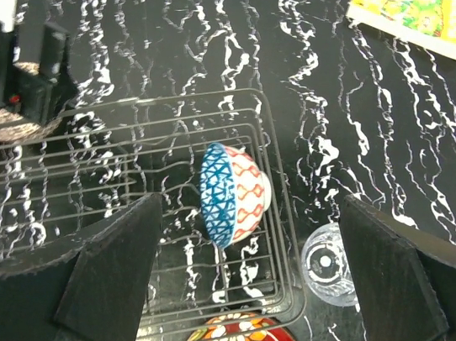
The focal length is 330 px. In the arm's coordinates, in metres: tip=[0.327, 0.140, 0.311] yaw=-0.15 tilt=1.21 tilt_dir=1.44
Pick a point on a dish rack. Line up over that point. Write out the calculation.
Dish rack: pixel (110, 153)
Where the gripper would land: (258, 252)
Gap right in the image ~ -0.212 m
Gap up in the image ~ 0.138 m
Image right, in the arm's axes = (cos(yaw), sin(yaw)) = (cos(-0.15), sin(-0.15)) = (0.989, -0.149)
Image up, in the arm's axes = (-sin(yaw), cos(yaw)) = (0.149, 0.989)
Move = gap right * image right + gap up * image up = -0.212 * (0.989, -0.149) + 0.138 * (0.149, 0.989) = (-0.189, 0.168) m
New position = tip + move = (0.327, 0.140) + (-0.189, 0.168) = (0.138, 0.308) m
Distance to move = sqrt((-0.189)**2 + 0.168**2) = 0.253 m
Already lined up (within 0.02 m)? 0.253 >= 0.02, so no
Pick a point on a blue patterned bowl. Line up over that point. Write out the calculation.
Blue patterned bowl: pixel (235, 191)
Where the gripper would land: (258, 252)
Gap right in the image ~ -0.019 m
Gap up in the image ~ 0.049 m
Image right, in the arm's axes = (cos(yaw), sin(yaw)) = (cos(-0.15), sin(-0.15)) = (0.989, -0.149)
Image up, in the arm's axes = (-sin(yaw), cos(yaw)) = (0.149, 0.989)
Move = gap right * image right + gap up * image up = -0.019 * (0.989, -0.149) + 0.049 * (0.149, 0.989) = (-0.011, 0.051) m
New position = tip + move = (0.327, 0.140) + (-0.011, 0.051) = (0.316, 0.191) m
Distance to move = sqrt((-0.011)**2 + 0.051**2) = 0.052 m
Already lined up (within 0.02 m)? 0.052 >= 0.02, so no
